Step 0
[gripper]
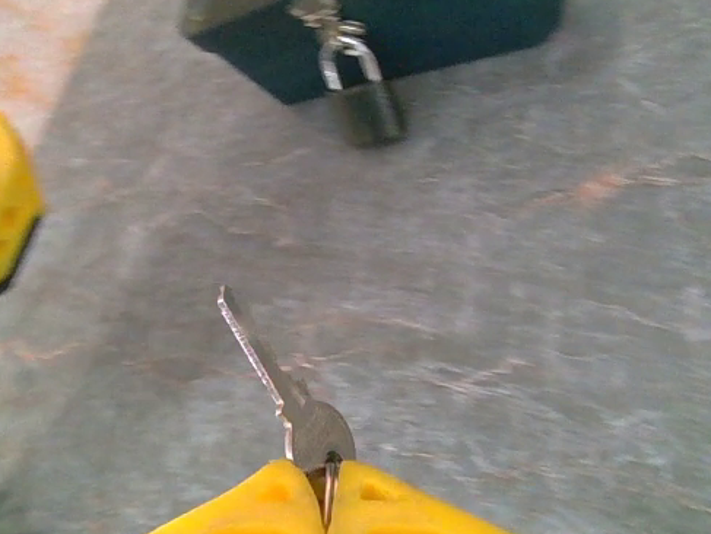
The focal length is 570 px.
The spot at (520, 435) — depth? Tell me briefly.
Approximately 204 mm.
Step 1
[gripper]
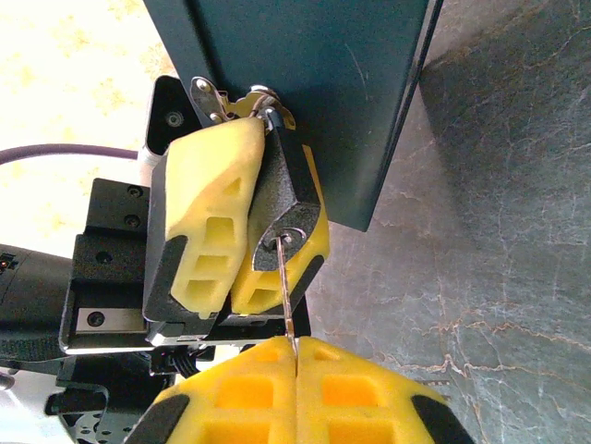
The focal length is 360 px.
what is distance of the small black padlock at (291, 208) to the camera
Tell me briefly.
Roughly 87 mm.
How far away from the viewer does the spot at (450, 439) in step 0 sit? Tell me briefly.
219 mm, roughly.
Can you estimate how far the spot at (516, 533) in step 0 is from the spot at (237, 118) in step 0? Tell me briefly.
Roughly 286 mm.
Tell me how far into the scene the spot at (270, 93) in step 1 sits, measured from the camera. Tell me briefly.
Maybe 108 mm.
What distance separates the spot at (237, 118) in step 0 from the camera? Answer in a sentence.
The depth is 367 mm.
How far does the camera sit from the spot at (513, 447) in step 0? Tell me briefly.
205 mm from the camera.
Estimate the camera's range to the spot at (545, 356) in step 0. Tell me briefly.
Somewhere near 208 mm.
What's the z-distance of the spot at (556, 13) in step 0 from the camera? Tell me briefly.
About 242 mm.
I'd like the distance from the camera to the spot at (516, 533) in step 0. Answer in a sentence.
That's 195 mm.
